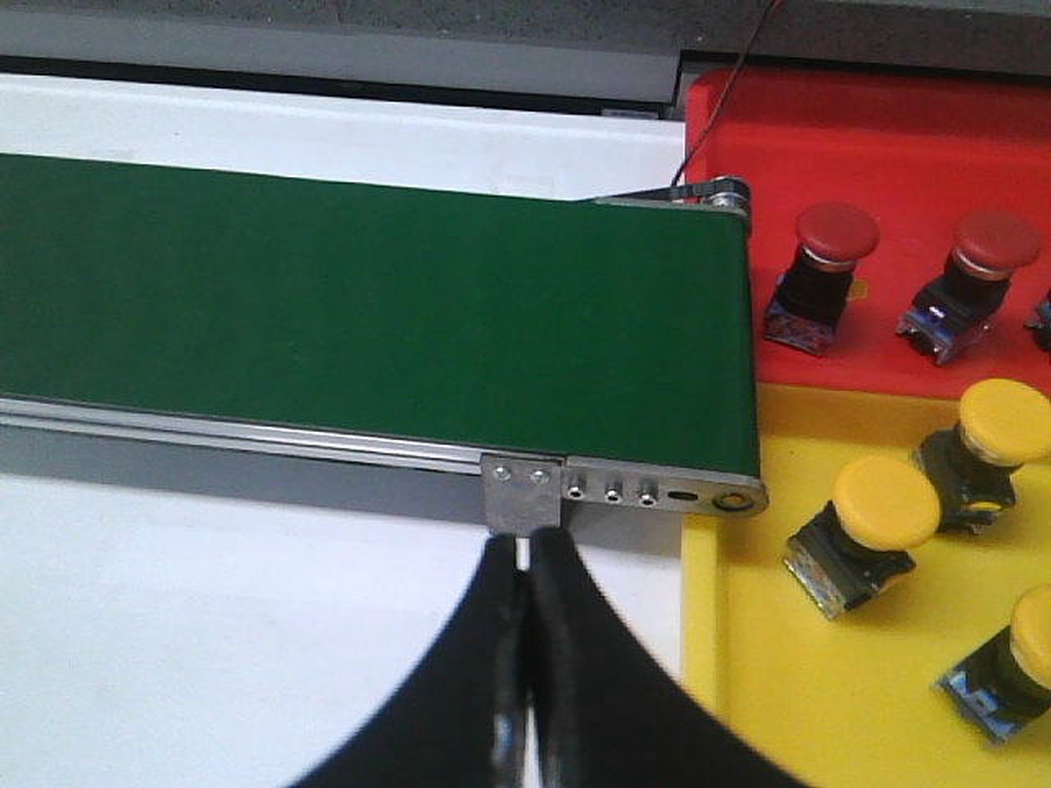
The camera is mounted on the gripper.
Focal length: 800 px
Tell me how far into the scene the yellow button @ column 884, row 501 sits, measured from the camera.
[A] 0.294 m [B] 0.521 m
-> [A] 0.294 m
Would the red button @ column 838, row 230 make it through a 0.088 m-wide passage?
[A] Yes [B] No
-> [A] Yes
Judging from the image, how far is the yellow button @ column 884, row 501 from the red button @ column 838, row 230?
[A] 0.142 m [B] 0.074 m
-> [A] 0.142 m
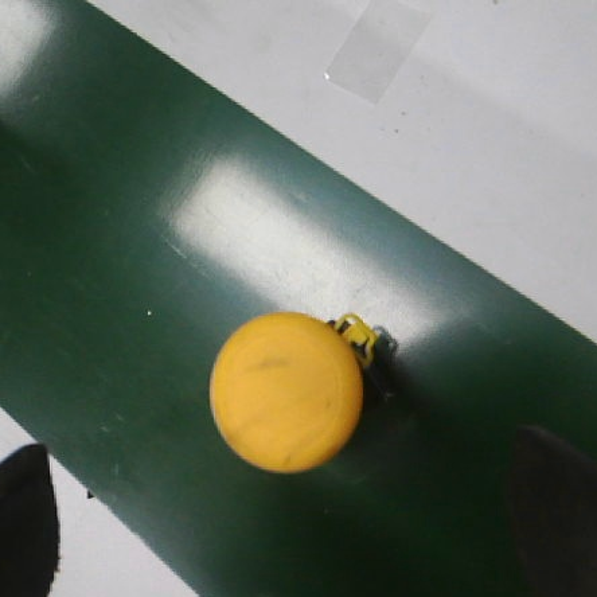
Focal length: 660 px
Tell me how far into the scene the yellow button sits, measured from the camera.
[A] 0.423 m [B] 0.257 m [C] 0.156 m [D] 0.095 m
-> [C] 0.156 m
